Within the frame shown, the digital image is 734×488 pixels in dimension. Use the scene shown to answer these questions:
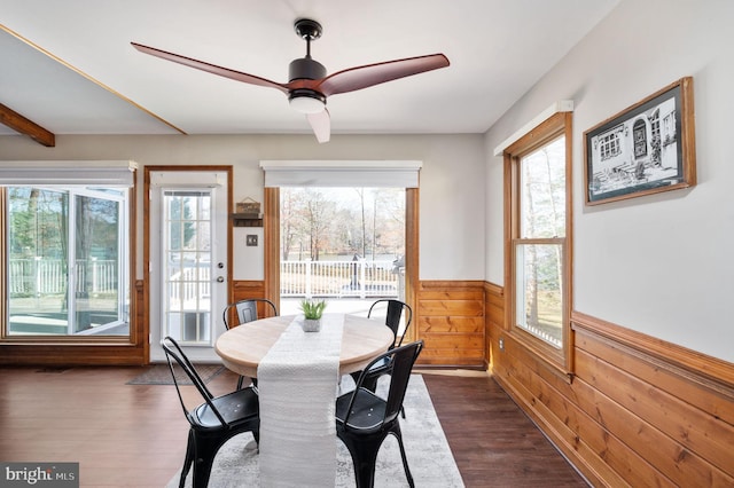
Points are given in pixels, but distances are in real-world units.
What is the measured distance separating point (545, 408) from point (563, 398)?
0.91 ft

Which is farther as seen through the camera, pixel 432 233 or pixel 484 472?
pixel 432 233

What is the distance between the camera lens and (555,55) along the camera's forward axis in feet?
7.38

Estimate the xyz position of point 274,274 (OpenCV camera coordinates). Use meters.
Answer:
(-1.00, 0.33, 3.82)

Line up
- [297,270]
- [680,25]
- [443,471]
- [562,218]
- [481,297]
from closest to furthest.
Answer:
[680,25], [443,471], [562,218], [481,297], [297,270]

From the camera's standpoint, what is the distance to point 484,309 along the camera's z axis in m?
3.74

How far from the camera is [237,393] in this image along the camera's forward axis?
6.70 feet

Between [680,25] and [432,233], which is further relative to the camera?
[432,233]

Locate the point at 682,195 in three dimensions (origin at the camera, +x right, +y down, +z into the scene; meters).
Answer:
(1.24, -0.19, 1.39)

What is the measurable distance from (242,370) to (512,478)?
5.31 ft

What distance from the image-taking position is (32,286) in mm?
4051

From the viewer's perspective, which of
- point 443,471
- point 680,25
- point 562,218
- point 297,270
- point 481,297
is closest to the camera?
point 680,25

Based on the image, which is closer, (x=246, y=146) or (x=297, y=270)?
(x=246, y=146)

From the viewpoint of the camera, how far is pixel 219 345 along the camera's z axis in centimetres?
200

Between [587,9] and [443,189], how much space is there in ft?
6.85

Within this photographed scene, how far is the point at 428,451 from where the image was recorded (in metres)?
2.22

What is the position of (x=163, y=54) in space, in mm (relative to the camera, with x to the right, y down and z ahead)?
(-899, -838, 1562)

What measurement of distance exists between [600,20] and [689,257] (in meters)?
1.35

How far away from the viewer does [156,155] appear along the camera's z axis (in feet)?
12.5

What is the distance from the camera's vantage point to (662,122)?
147 centimetres

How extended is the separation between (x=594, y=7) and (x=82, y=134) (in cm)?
467

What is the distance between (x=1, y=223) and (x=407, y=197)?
448 cm

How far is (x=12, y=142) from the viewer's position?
3801mm
